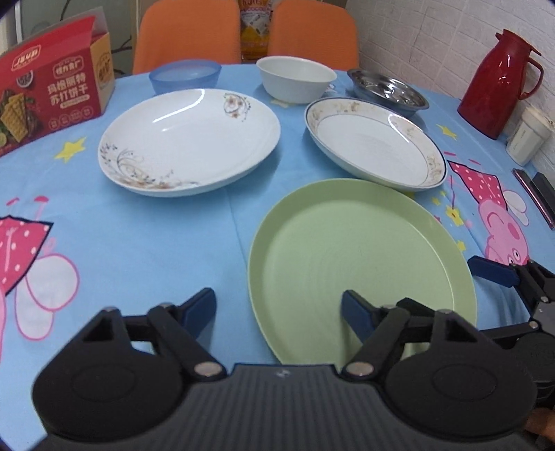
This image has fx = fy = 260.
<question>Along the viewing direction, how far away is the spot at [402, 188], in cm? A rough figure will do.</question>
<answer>22</answer>
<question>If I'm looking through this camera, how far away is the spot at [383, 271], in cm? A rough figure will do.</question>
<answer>19</answer>
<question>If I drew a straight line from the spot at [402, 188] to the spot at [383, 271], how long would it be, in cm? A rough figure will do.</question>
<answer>9</answer>
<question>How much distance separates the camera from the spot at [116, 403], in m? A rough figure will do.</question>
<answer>0.04</answer>
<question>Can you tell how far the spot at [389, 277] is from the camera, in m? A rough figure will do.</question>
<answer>0.19</answer>
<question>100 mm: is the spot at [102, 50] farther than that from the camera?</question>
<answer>Yes.</answer>
